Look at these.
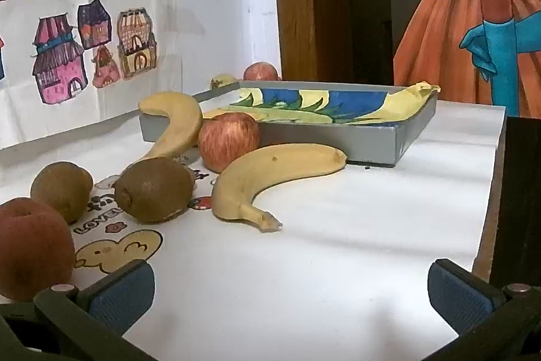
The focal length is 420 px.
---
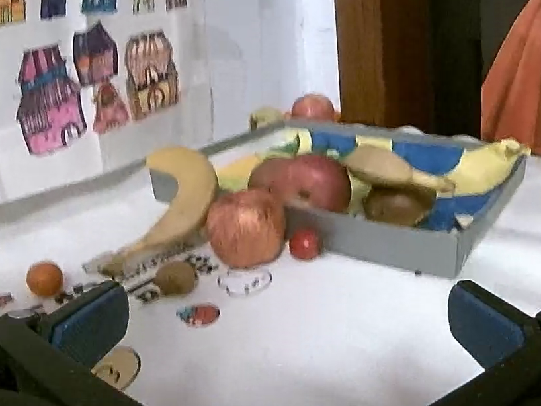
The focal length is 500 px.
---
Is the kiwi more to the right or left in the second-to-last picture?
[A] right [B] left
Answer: [B]
